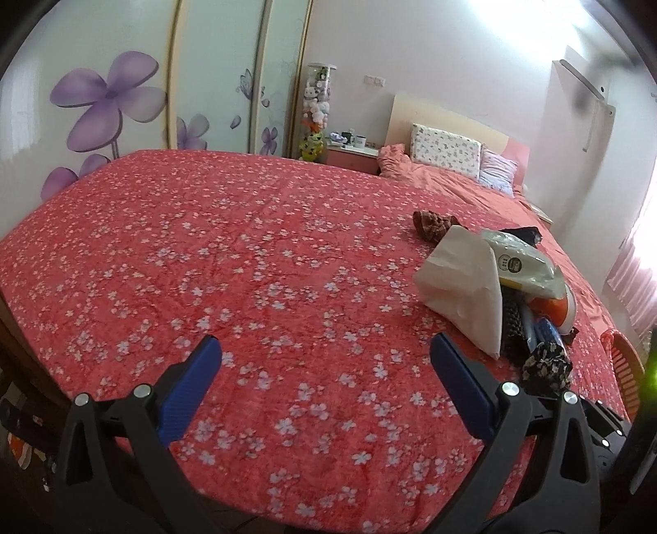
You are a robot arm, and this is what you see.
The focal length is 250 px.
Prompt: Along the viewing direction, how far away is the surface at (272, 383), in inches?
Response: 6.0 in

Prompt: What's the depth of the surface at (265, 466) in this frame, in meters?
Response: 0.107 m

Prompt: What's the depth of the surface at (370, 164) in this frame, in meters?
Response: 1.855 m

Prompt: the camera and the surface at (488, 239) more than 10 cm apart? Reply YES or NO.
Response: YES

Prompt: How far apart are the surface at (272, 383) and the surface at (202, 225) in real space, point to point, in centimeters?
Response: 21.4 cm

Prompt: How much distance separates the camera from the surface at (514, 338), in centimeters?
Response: 17.8 cm

